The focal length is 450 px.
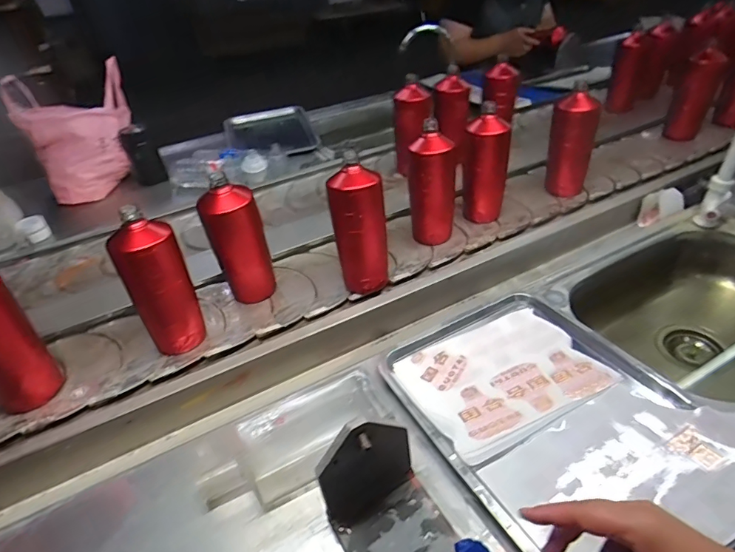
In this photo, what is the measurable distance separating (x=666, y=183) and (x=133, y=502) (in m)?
1.069

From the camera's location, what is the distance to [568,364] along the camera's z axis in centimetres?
60.2

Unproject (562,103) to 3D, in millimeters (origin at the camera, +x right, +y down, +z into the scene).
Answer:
(359, -318, 834)

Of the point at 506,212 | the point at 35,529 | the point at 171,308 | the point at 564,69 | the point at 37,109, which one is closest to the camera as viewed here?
the point at 35,529

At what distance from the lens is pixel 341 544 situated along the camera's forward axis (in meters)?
0.447

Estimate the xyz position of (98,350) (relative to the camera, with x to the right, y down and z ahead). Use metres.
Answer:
(-0.403, 0.111, 0.678)

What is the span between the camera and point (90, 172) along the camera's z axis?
1.111 m

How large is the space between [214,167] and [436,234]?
612mm

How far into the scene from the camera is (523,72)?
1.673m

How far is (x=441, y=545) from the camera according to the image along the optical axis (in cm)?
42.8

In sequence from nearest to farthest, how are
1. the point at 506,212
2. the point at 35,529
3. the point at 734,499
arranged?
1. the point at 734,499
2. the point at 35,529
3. the point at 506,212

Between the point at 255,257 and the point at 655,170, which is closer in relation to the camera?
the point at 255,257

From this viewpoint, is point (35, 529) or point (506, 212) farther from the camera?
point (506, 212)

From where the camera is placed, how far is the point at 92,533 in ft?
1.588

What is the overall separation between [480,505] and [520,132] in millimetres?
972

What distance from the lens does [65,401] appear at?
23.67 inches

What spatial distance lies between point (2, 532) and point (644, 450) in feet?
2.334

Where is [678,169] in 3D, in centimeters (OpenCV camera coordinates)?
(62.0, -21.2, 90.2)

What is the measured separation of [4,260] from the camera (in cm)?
92.5

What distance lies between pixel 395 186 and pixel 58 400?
697mm

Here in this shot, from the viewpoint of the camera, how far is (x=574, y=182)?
0.881 metres

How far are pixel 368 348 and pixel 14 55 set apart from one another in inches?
75.97

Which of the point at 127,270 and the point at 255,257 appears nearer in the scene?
the point at 127,270
